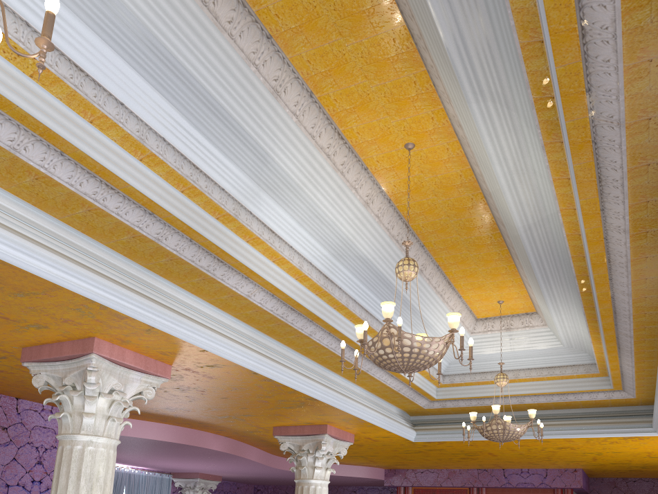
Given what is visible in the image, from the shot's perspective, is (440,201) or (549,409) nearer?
(440,201)

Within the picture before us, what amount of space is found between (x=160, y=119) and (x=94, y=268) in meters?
1.24

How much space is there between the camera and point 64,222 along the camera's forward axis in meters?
4.74

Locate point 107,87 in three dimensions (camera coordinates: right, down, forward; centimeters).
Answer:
(-142, -98, 417)

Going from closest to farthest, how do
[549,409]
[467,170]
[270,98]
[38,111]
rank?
1. [38,111]
2. [270,98]
3. [467,170]
4. [549,409]

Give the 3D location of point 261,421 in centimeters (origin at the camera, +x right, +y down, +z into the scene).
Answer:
(-109, 277, 926)

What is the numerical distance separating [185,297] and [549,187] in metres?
3.42

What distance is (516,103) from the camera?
4.30m

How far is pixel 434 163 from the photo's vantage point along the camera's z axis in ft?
19.3

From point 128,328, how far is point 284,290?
5.23ft

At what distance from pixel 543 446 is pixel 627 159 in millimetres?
8057

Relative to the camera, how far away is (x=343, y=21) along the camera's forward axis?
178 inches

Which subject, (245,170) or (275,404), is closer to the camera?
(245,170)

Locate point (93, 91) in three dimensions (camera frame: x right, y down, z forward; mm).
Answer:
(-1474, -931, 4059)

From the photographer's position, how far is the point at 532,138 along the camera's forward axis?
4542 mm

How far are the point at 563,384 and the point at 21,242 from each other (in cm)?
806

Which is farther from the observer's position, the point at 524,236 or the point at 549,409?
the point at 549,409

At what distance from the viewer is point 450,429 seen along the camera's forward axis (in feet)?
33.5

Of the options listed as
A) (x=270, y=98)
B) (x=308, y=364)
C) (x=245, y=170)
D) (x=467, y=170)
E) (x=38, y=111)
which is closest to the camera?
(x=38, y=111)

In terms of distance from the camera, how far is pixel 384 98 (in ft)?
16.9

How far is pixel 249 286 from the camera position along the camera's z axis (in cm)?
586

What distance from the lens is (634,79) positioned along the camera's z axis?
10.5ft

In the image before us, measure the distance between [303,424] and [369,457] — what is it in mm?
4414
